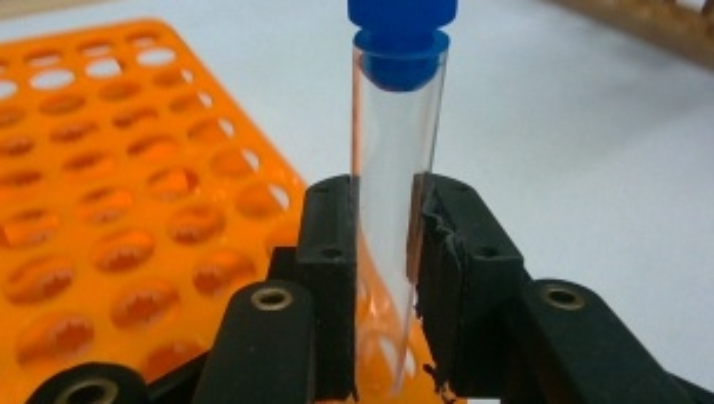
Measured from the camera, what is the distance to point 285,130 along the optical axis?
0.916ft

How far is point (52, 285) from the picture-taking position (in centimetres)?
13.8

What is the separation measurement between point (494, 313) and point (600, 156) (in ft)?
0.803

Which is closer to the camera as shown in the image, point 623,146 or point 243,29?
point 623,146

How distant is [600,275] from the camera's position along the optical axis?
0.220 m

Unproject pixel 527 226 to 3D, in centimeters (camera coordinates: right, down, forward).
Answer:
(7.8, 1.1, 23.8)

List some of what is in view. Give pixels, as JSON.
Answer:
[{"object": "clear tube", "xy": [393, 191]}]

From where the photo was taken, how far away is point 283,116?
0.289 metres

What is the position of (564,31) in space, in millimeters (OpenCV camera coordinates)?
(162, -133, 404)

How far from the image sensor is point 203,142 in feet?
0.624

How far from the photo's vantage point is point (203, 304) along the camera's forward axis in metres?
0.136

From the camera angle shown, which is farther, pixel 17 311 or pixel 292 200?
pixel 292 200

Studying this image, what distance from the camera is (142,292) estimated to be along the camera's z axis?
0.138 metres

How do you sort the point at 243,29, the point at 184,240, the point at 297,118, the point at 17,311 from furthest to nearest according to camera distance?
the point at 243,29
the point at 297,118
the point at 184,240
the point at 17,311

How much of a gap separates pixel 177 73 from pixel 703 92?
0.335 m

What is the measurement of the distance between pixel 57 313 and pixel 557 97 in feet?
0.988

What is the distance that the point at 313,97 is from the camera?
30.7 cm
